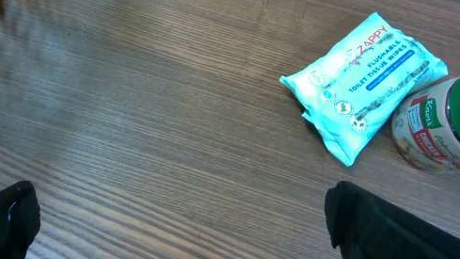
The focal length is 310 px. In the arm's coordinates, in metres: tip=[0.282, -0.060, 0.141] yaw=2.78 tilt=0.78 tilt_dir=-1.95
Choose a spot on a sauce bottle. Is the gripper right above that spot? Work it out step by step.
Sauce bottle: at (440, 118)
Going straight down, the gripper lands at: (180, 196)
Offset right in the image ≈ 0.175 m
Offset up in the image ≈ 0.051 m
Image right, in the arm's axes = (cos(yaw), sin(yaw)) = (cos(2.78), sin(2.78)) = (-0.935, 0.354)
Image up, in the arm's axes = (-sin(yaw), cos(yaw)) = (-0.354, -0.935)
Move = offset right · image right + offset up · image up = 0.175 · (-0.935, 0.354) + 0.051 · (-0.354, -0.935) = (-0.182, 0.014) m
Target = tip + move = (0.282, -0.060) + (-0.182, 0.014) = (0.100, -0.046) m
Distance to move = √((-0.182)² + 0.014²) = 0.183 m
Lined up (within 0.02 m)? 0.183 ≥ 0.02, so no
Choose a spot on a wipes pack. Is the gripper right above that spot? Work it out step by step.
Wipes pack: at (350, 89)
Going straight down, the gripper lands at: (180, 196)
Offset right in the image ≈ 0.135 m
Offset up in the image ≈ 0.082 m
Image right, in the arm's axes = (cos(yaw), sin(yaw)) = (cos(2.78), sin(2.78)) = (-0.935, 0.354)
Image up, in the arm's axes = (-sin(yaw), cos(yaw)) = (-0.354, -0.935)
Move = offset right · image right + offset up · image up = 0.135 · (-0.935, 0.354) + 0.082 · (-0.354, -0.935) = (-0.155, -0.029) m
Target = tip + move = (0.282, -0.060) + (-0.155, -0.029) = (0.127, -0.089) m
Distance to move = √((-0.155)² + (-0.029)²) = 0.158 m
Lined up (within 0.02 m)? 0.158 ≥ 0.02, so no
